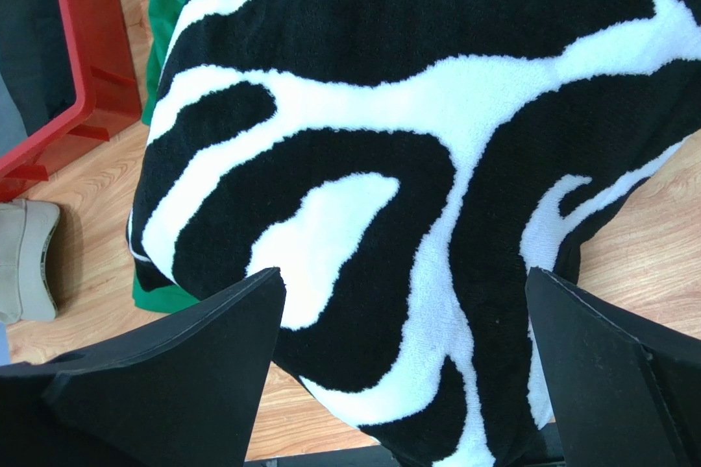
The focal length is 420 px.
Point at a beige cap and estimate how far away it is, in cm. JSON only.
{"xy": [25, 218], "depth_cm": 59.4}
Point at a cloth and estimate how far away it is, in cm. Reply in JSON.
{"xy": [403, 144], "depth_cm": 20.9}
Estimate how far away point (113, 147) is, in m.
0.55
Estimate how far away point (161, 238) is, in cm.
28.9
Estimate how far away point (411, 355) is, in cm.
23.5
